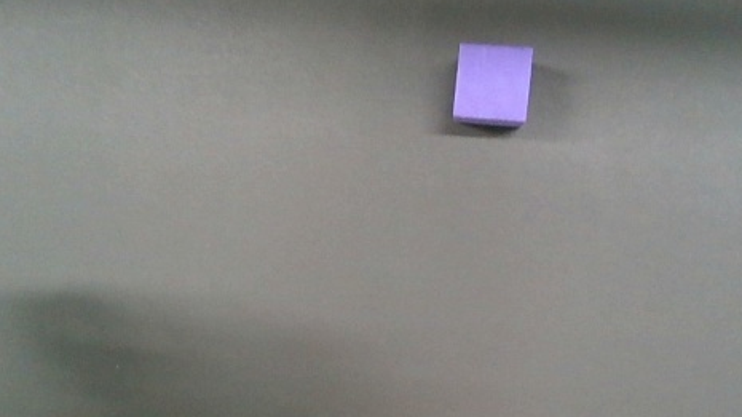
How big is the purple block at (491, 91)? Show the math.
Physical span ≈ 6.5 cm
Endpoints: (489, 125), (496, 45)
Span in pixels = √((496 - 489)² + (125 - 45)²) = 80 px
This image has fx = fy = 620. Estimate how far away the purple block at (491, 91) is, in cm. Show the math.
Distance = focal length · physical span / span in pixels = 620 · 6.5 / 80 = 50.4 cm
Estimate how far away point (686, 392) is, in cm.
58.6
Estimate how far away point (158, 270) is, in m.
0.63
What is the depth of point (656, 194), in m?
0.56
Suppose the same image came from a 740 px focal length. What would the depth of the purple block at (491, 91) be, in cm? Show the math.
Distance = focal length · physical span / span in pixels = 740 · 6.5 / 80 = 60.1 cm
